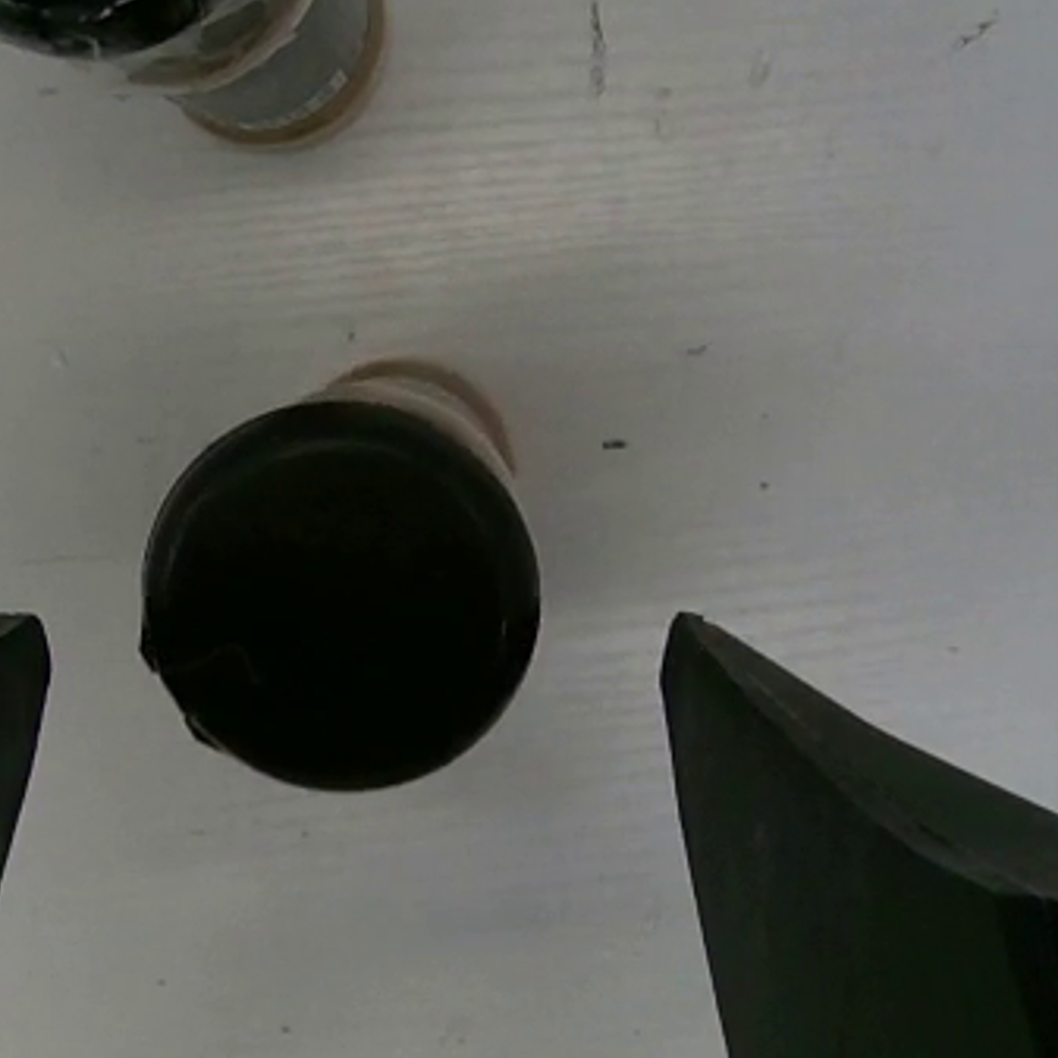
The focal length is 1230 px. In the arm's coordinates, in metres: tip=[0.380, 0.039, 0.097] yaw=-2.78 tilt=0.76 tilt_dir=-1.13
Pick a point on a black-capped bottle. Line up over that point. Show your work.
Black-capped bottle: pixel (340, 598)
Where the gripper would land: (351, 651)
Gap right in the image ~ 0.002 m
Gap up in the image ~ 0.012 m
Image right, in the arm's axes = (cos(yaw), sin(yaw)) = (cos(-2.78), sin(-2.78)) = (-0.935, -0.354)
Image up, in the arm's axes = (-sin(yaw), cos(yaw)) = (0.354, -0.935)
Move = gap right * image right + gap up * image up = 0.002 * (-0.935, -0.354) + 0.012 * (0.354, -0.935) = (0.002, -0.012) m
Target = tip + move = (0.380, 0.039) + (0.002, -0.012) = (0.382, 0.027) m
Distance to move = sqrt(0.002**2 + (-0.012)**2) = 0.012 m
Lined up to begin with (within 0.02 m)? 0.012 < 0.02, so yes
